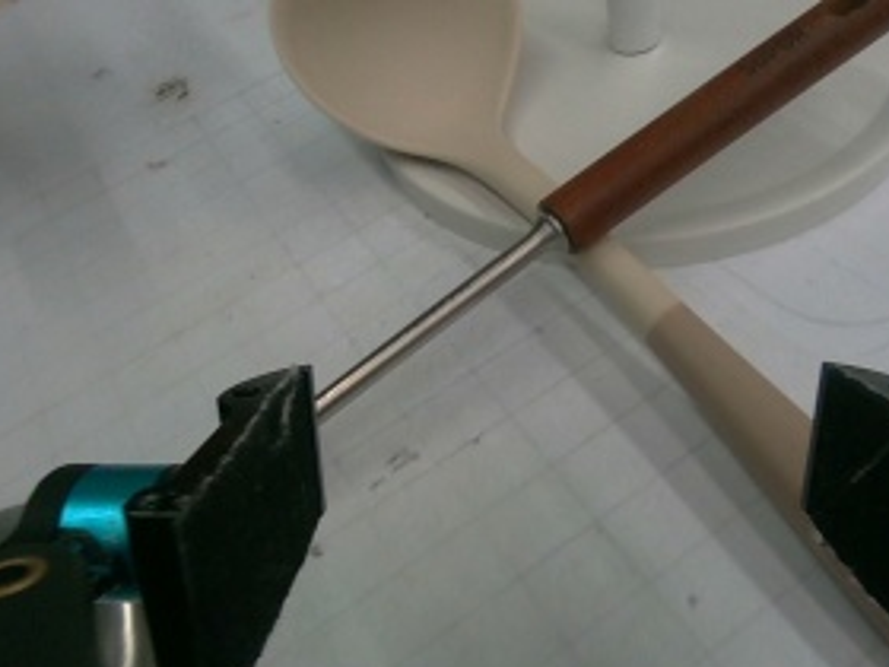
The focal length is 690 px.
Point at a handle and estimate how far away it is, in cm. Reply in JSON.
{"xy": [709, 115], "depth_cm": 18.3}
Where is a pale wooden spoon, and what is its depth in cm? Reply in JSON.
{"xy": [401, 65], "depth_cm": 24.2}
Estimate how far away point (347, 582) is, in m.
0.174
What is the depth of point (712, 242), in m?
0.205
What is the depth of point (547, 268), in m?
0.220
